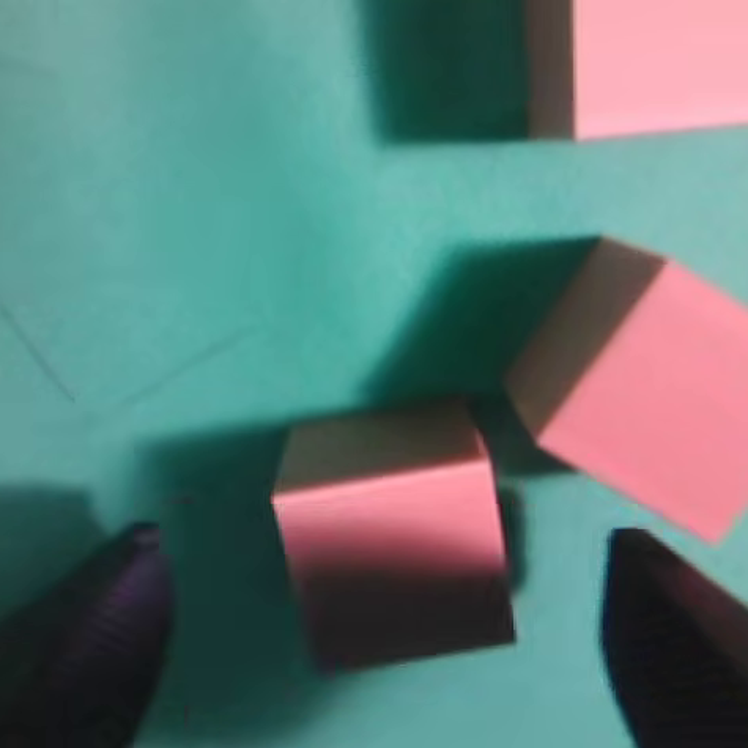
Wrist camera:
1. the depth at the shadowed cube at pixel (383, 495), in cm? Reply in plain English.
The shadowed cube at pixel (383, 495) appears at a camera distance of 10.6cm.
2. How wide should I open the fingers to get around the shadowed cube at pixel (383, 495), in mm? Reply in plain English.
The width of the shadowed cube at pixel (383, 495) is 30mm.
